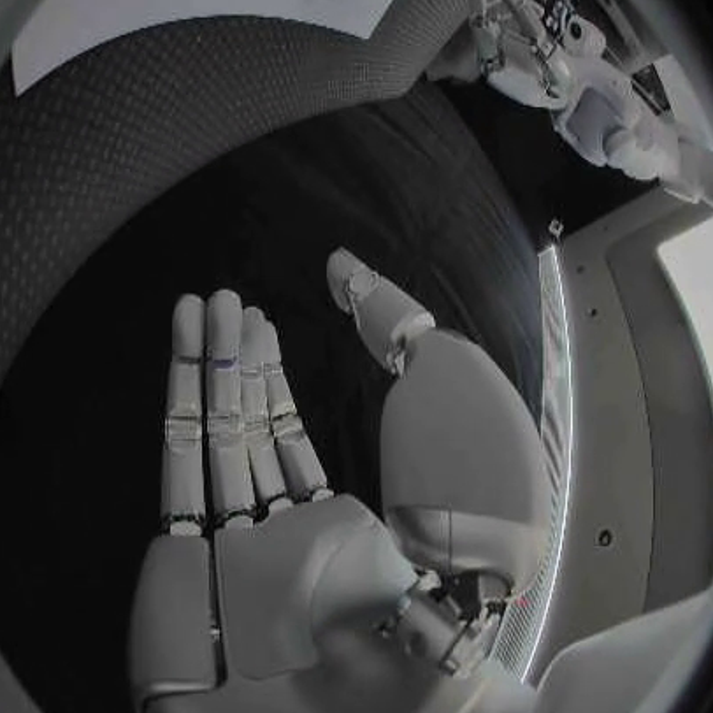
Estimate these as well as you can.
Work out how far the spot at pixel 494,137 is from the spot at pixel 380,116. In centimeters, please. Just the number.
194
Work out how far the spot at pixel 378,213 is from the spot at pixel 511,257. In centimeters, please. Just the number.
144
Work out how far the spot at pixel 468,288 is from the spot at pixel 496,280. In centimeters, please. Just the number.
42
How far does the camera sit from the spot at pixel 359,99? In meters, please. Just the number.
0.39
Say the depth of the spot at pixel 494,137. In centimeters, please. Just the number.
201
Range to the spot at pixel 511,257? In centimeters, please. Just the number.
164
